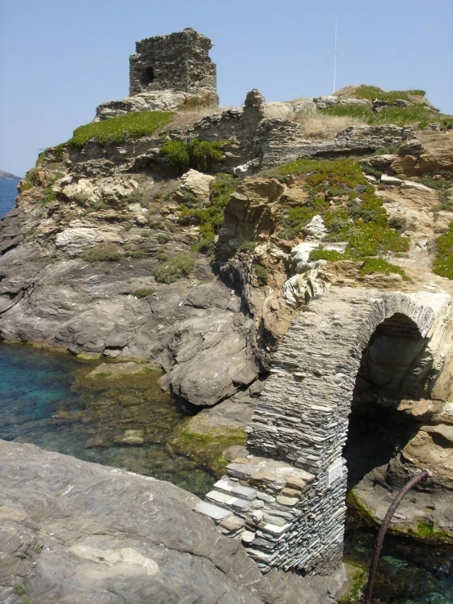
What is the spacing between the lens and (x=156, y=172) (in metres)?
34.0

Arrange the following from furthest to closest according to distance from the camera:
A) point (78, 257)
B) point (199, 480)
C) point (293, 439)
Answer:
point (78, 257) > point (199, 480) > point (293, 439)

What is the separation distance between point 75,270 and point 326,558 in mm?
21079

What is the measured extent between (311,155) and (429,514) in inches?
677

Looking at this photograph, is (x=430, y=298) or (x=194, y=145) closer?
(x=430, y=298)

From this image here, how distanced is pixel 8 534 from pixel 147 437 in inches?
451

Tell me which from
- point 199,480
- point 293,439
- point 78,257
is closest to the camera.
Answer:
point 293,439

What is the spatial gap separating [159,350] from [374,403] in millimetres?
10743

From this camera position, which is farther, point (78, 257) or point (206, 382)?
point (78, 257)

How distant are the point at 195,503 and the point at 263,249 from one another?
14.2 meters

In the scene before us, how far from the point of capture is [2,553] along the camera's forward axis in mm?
6426

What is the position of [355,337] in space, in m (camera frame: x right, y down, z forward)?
(2.68, 0.73, 12.05)

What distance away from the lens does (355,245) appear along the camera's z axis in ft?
60.8

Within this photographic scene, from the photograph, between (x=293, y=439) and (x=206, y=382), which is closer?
(x=293, y=439)

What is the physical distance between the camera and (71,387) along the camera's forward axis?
72.0 feet

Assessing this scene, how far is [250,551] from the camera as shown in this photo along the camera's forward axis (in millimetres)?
9484

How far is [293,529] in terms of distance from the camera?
1008 centimetres

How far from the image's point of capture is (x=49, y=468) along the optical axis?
849cm

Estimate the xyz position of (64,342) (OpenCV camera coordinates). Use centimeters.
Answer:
(-733, 185, 2612)

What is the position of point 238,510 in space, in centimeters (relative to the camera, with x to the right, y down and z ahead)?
(20, 352, 977)

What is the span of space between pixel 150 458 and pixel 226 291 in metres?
10.4

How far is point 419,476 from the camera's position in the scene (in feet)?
32.2

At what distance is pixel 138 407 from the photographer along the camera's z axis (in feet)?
65.9
